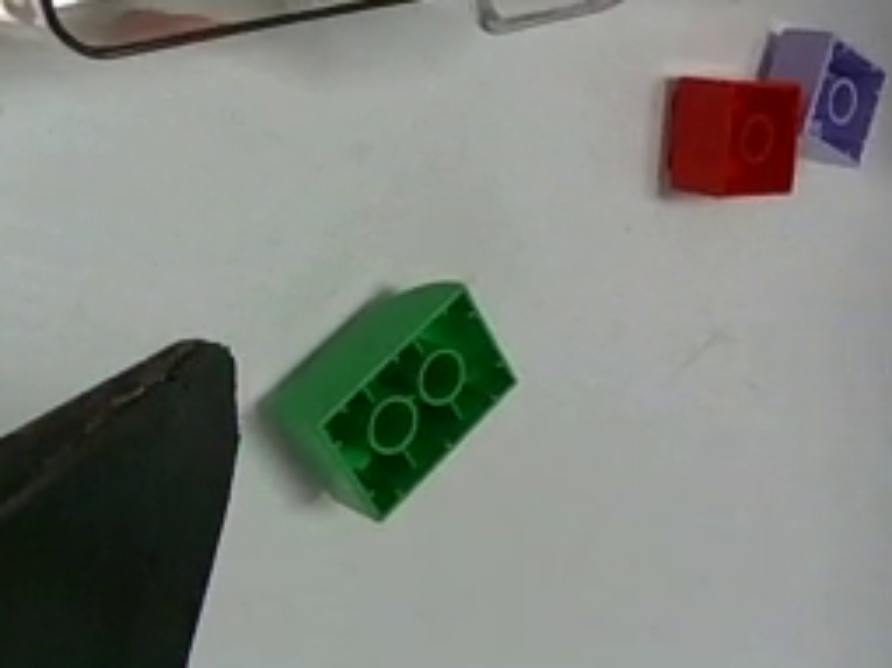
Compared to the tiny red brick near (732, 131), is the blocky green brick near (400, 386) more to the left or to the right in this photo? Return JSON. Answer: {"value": "left"}
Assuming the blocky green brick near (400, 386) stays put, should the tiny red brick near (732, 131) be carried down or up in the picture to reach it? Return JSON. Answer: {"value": "down"}
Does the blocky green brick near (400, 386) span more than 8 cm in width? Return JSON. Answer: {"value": false}
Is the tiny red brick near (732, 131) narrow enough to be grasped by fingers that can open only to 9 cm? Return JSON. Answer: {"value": true}
